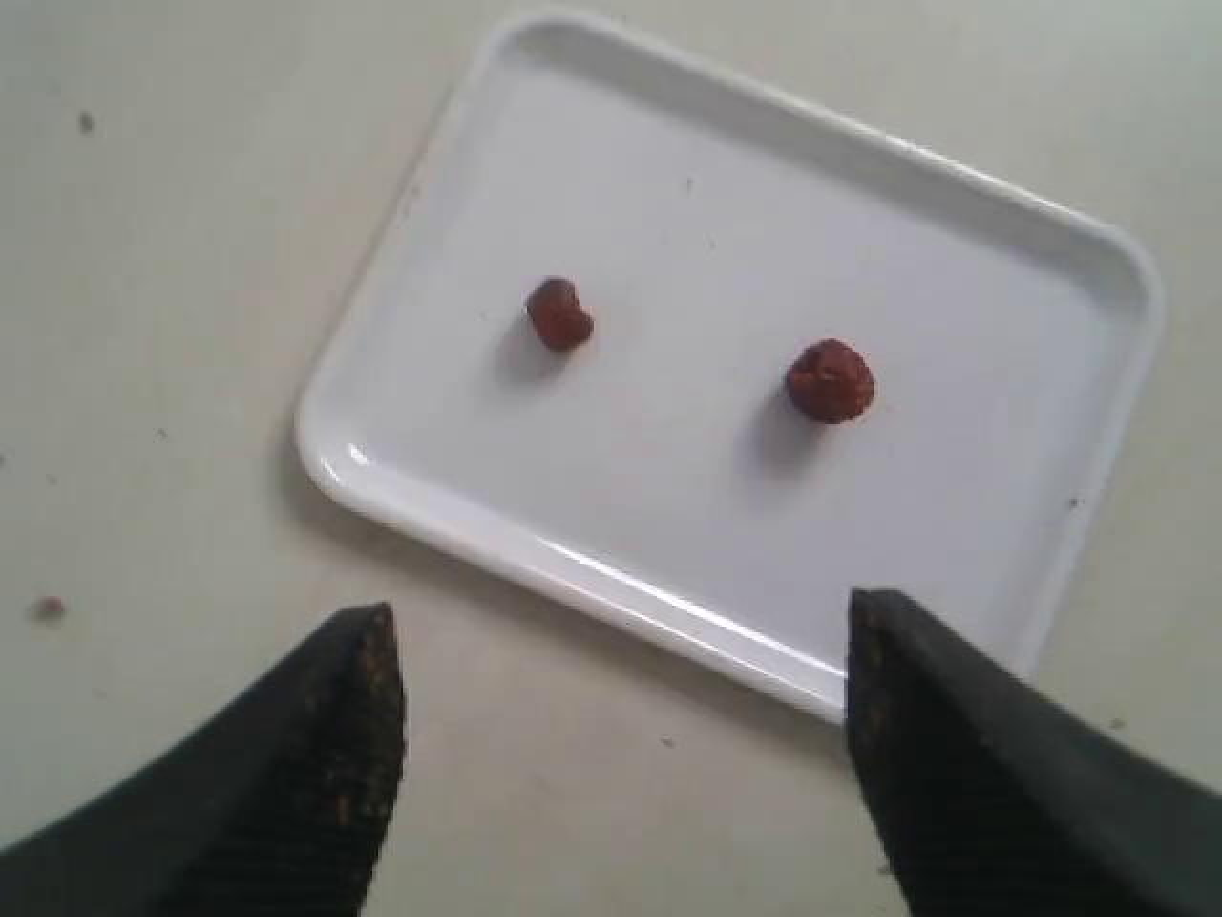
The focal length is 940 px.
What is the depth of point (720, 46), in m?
0.343
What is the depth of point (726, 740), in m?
0.314
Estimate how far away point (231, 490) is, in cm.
31.4
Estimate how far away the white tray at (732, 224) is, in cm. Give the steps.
True size ≈ 26.0 cm
Edges: (386, 231), (1086, 521)
Size in the image = √((1086 - 386)² + (521 - 231)²) = 758 px
Distance from the camera = focal length × true size / size in the image = 940 × 26.0 / 758 = 32.2 cm
